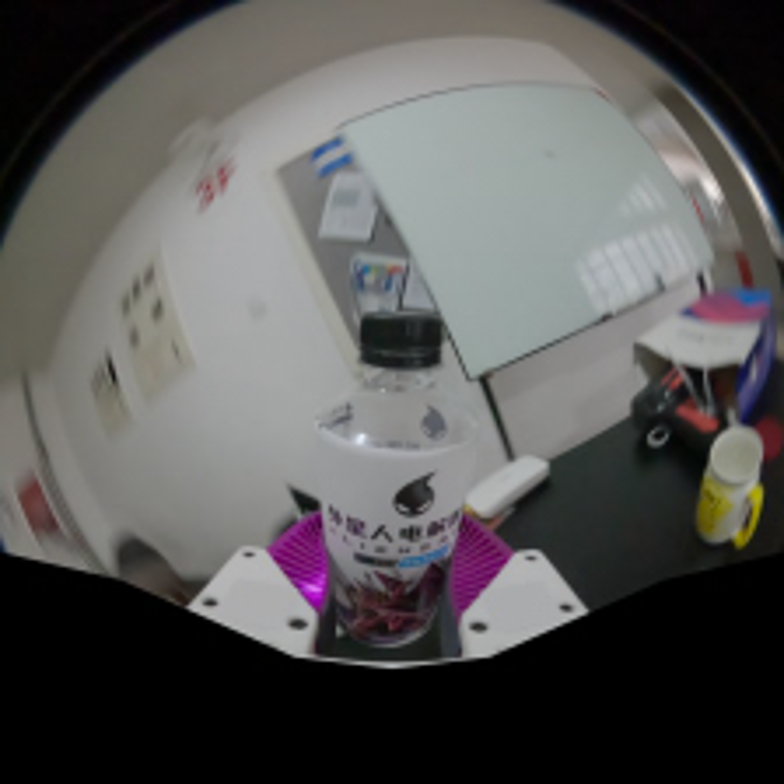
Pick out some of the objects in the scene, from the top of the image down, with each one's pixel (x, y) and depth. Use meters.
gray bulletin board: [302, 187], 1.032 m
white wall switch panel: [159, 351], 1.276 m

